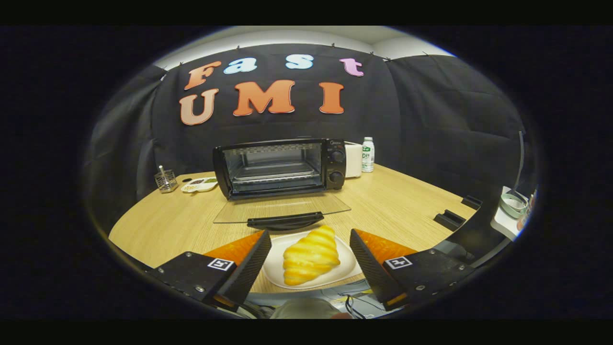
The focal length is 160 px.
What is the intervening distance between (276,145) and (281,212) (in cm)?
19.0

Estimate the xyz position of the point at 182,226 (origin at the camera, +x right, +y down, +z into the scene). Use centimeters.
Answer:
(-31.3, 13.4, 27.0)

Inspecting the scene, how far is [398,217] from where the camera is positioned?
302mm

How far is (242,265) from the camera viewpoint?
8.0 centimetres

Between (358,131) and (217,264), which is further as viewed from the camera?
(358,131)

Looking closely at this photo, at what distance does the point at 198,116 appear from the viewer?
790 millimetres

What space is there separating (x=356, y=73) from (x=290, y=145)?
95.5cm

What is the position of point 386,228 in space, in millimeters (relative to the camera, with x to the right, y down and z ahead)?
(154, 113, 273)

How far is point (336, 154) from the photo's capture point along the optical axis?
1.291 ft

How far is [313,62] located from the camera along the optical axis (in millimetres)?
765

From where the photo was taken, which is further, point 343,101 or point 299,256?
point 343,101

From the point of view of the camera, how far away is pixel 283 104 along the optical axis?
872 millimetres

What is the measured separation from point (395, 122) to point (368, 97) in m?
0.293

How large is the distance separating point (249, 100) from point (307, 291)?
107.0cm

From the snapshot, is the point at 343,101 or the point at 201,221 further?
the point at 343,101

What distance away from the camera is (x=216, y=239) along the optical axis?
0.808 ft

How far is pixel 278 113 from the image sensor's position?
893mm

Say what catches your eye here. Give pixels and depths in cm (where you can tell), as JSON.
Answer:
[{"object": "white plate", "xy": [346, 269], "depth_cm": 18.2}, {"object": "wooden table", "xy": [392, 201], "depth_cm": 37.6}, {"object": "white bottle", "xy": [368, 155], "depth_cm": 60.2}, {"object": "croissant", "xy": [310, 256], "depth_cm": 18.4}, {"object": "little dish", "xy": [200, 184], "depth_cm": 52.4}, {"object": "small wire holder", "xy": [165, 180]}]
